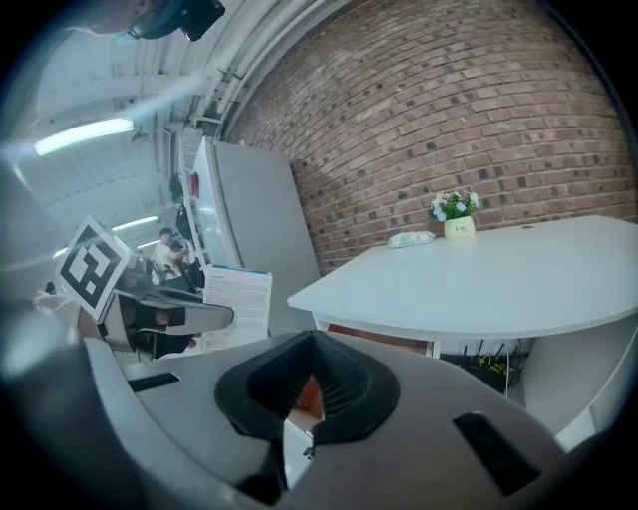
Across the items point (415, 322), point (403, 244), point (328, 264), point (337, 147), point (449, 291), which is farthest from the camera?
point (328, 264)

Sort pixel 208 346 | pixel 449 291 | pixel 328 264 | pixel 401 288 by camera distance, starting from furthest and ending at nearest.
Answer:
pixel 328 264, pixel 401 288, pixel 449 291, pixel 208 346

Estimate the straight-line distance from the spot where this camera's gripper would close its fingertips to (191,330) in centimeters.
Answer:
12.4

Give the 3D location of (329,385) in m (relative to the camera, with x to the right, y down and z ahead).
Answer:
(0.007, 0.083, 0.077)

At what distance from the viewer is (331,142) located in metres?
0.756

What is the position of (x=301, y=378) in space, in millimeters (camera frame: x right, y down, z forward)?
(-11, 83, 84)

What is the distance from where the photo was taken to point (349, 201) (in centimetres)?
80.9

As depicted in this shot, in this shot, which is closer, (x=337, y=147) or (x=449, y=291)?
(x=449, y=291)

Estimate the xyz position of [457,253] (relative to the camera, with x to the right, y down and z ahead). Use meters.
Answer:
(0.399, -0.003, 0.344)

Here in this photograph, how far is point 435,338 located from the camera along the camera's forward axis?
0.209 m

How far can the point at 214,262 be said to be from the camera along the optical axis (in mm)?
809

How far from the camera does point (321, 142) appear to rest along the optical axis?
0.792 meters

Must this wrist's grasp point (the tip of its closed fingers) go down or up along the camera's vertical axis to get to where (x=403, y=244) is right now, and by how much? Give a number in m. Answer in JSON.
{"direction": "up", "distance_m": 0.095}

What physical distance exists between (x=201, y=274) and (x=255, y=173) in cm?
77.7

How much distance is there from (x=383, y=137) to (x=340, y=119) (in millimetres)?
285

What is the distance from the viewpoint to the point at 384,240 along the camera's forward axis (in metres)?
0.748

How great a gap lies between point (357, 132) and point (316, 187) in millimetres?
401

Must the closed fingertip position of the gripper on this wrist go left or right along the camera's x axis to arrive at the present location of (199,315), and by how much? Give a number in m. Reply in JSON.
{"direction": "left", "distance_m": 0.117}

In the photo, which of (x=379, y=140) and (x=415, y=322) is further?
(x=379, y=140)

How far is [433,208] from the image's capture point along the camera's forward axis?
0.512 m

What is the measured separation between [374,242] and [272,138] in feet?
3.704

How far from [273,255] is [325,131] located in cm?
78.5

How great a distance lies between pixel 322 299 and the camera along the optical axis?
0.349 m

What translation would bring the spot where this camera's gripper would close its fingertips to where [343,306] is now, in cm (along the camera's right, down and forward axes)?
(5.7, 5.0, 18.4)

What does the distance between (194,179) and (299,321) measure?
3.288 feet

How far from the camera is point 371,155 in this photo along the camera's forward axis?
0.654m

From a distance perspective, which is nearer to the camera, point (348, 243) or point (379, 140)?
point (379, 140)
